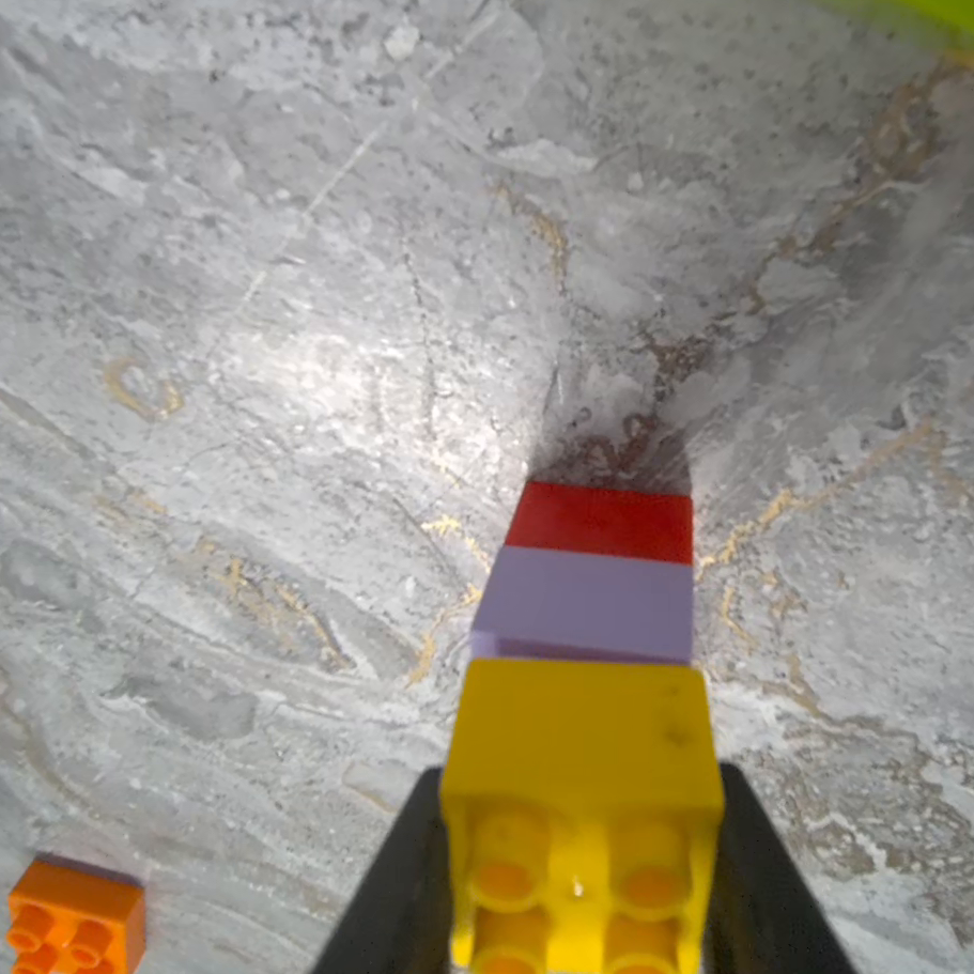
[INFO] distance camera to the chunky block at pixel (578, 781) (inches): 3.2
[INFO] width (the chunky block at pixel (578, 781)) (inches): 1.2
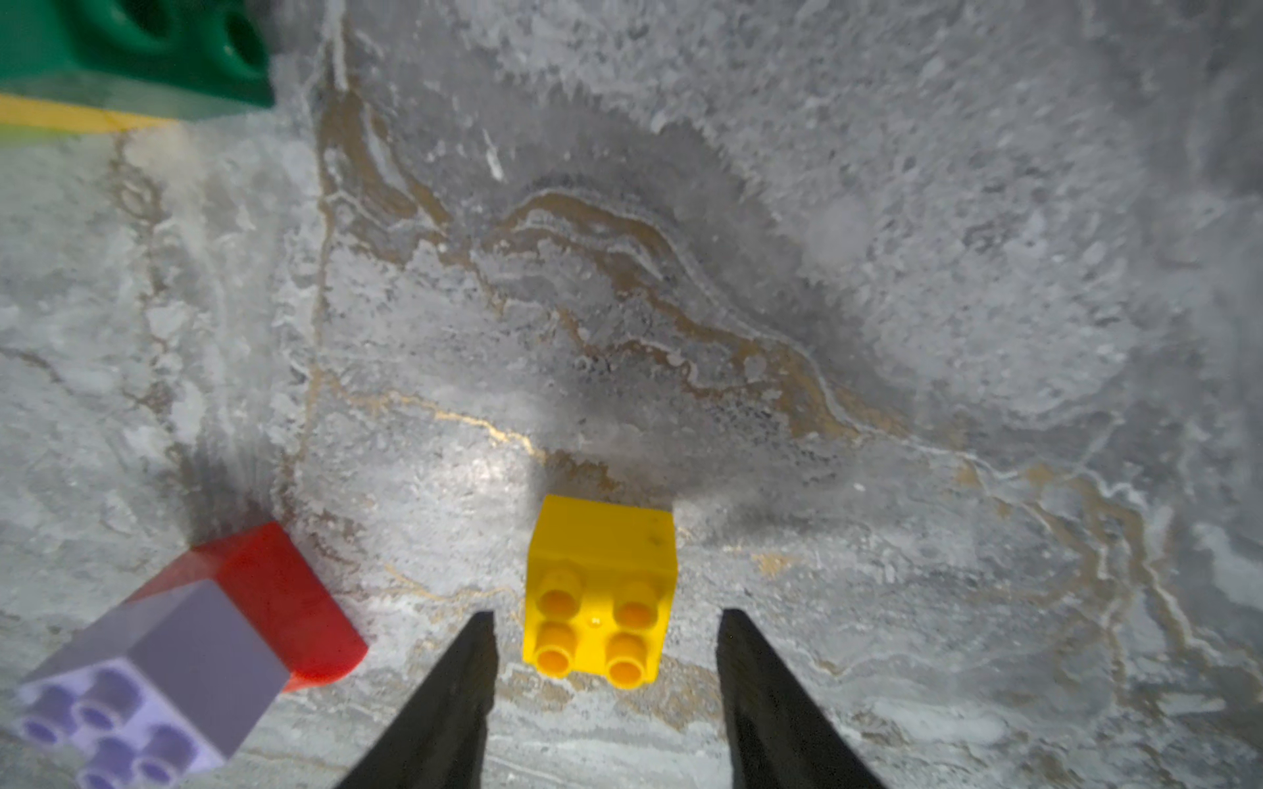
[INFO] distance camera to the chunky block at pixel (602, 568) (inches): 3.6
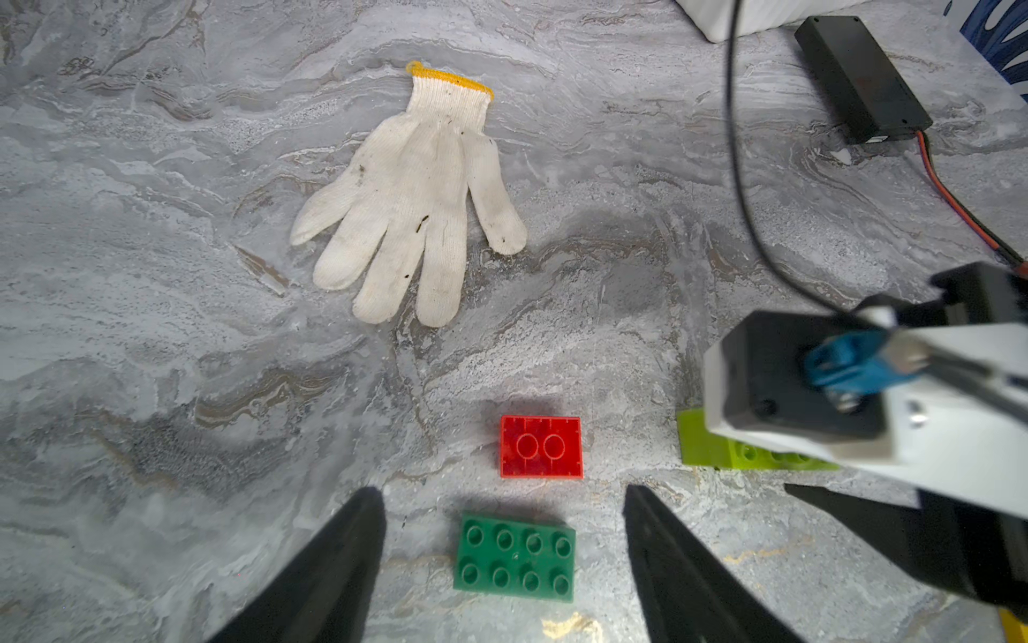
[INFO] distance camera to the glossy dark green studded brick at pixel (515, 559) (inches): 7.6
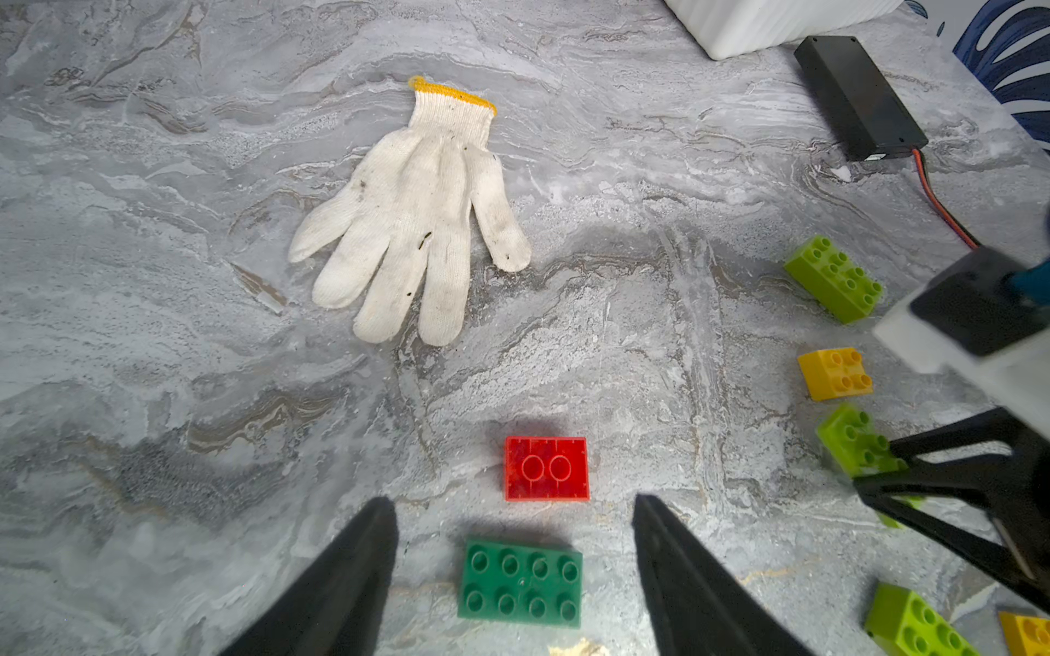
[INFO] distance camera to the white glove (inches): 11.2
